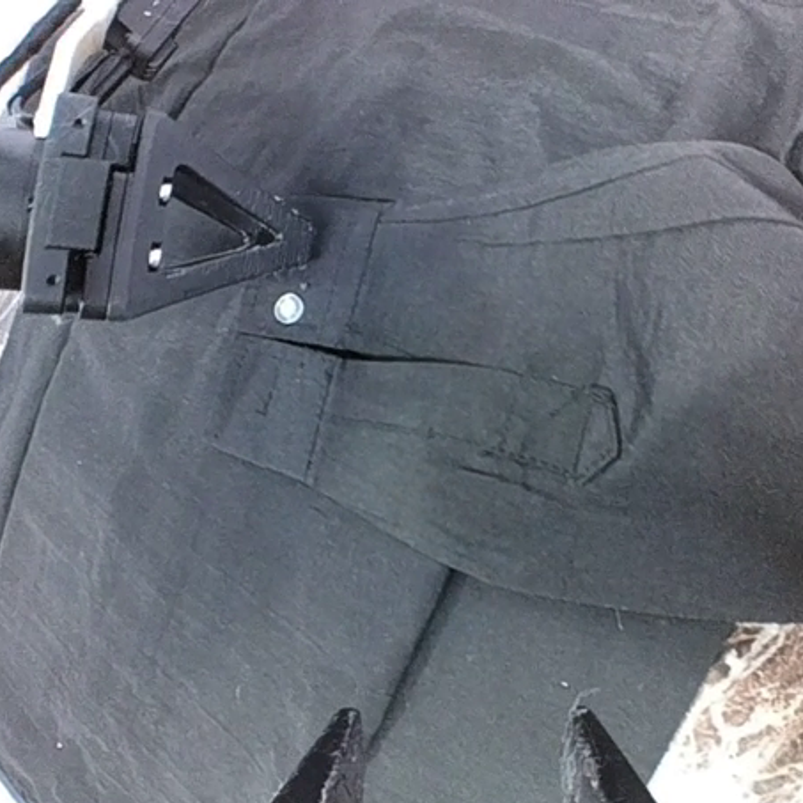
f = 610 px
Q1. If objects are stored in an array ordered by image column, with index 0 at the left, which gets index 0: the cuff located at (x=440, y=417) or the small white button located at (x=288, y=309)?
A1. the small white button

Q2. From the camera's view, would pushing the cuff located at (x=440, y=417) on its left side make it slide toward the small white button located at (x=288, y=309)?
A2. no

